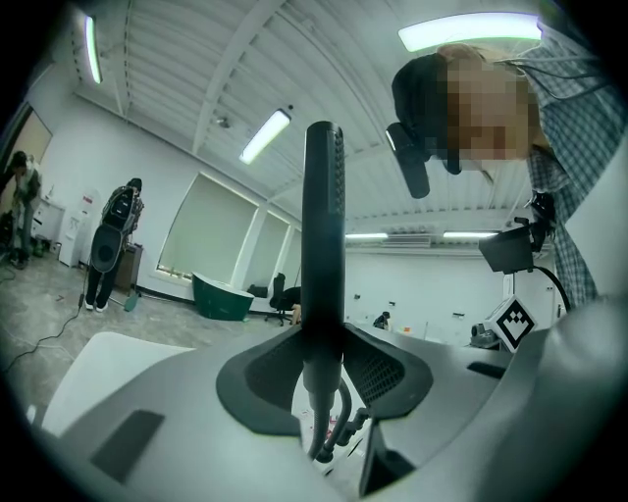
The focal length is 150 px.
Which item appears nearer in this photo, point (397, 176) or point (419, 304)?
point (397, 176)

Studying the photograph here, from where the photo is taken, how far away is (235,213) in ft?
10.314

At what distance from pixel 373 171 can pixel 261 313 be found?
3875 millimetres

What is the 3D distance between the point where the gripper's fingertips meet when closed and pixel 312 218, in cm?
7.8

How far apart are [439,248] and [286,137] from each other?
4133 mm

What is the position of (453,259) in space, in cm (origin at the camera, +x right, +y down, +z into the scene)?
(364.3, 20.5, 316.6)

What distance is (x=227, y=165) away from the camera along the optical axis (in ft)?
8.370

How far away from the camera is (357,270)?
16.275ft

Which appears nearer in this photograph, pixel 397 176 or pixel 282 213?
pixel 397 176

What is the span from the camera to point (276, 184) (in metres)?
3.110

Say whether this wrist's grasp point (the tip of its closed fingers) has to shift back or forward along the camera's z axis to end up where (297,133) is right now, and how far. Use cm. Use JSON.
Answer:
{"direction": "forward", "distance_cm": 165.9}

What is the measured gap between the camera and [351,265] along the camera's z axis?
516.4 cm

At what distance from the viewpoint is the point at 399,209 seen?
2832 millimetres

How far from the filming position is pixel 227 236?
3.037m

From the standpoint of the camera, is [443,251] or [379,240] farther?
[379,240]

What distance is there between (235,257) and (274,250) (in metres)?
1.039

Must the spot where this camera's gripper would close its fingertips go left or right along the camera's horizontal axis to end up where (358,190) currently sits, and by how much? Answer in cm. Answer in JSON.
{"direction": "right", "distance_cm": 77.8}

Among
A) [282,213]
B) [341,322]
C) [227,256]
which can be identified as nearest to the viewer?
[341,322]

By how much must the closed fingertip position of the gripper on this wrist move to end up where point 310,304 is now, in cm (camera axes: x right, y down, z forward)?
(-1.3, -1.4, -0.4)

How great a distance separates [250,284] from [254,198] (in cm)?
211.8

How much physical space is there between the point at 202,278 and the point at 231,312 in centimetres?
79.2

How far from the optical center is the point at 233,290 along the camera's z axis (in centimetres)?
256.2

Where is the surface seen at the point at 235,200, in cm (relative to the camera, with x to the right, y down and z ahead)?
(-191.2, -119.0, 309.7)

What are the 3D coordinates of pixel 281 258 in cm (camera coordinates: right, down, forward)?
(-98.8, 18.1, 396.6)

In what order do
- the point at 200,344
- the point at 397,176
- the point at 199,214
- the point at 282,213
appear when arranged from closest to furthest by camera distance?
the point at 200,344 < the point at 397,176 < the point at 199,214 < the point at 282,213

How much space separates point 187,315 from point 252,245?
2.025 metres

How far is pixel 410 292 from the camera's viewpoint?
12.098 ft
